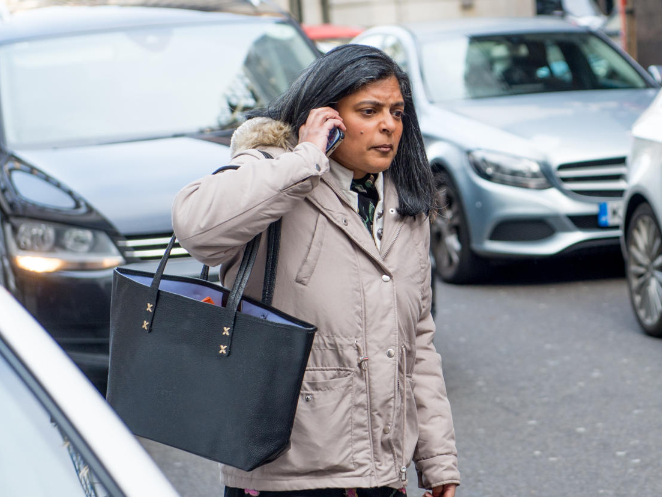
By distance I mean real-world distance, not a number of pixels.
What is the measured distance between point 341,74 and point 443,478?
3.24 feet

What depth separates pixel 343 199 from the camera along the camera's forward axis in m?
4.90

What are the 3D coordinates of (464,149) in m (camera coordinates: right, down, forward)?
(0.92, -0.67, 15.46)

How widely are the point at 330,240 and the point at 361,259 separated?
0.27 ft

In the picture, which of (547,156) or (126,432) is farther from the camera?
(547,156)

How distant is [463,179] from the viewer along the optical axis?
15.4 meters

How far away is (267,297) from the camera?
15.4 feet

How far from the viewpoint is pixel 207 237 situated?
15.1 ft

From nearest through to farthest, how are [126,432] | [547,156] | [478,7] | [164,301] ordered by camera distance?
1. [126,432]
2. [164,301]
3. [547,156]
4. [478,7]

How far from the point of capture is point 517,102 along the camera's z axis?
656 inches

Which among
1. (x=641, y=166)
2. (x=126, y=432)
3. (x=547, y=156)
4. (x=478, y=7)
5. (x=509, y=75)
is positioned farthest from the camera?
(x=478, y=7)

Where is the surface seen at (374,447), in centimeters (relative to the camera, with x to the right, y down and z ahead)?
(9, 42, 482)

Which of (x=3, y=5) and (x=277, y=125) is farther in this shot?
(x=3, y=5)

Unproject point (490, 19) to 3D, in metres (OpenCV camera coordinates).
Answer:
(1.36, -1.95, 19.29)

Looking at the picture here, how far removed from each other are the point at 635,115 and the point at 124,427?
42.2 feet

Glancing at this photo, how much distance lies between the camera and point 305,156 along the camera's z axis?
4629 millimetres

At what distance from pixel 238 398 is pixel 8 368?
1.19 metres

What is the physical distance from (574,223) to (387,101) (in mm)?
10100

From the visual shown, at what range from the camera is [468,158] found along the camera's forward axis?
50.5 ft

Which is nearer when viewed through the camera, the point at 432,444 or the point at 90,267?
the point at 432,444

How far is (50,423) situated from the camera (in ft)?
10.7

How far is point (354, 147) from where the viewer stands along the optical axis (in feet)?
16.2

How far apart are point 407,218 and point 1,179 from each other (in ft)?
18.6
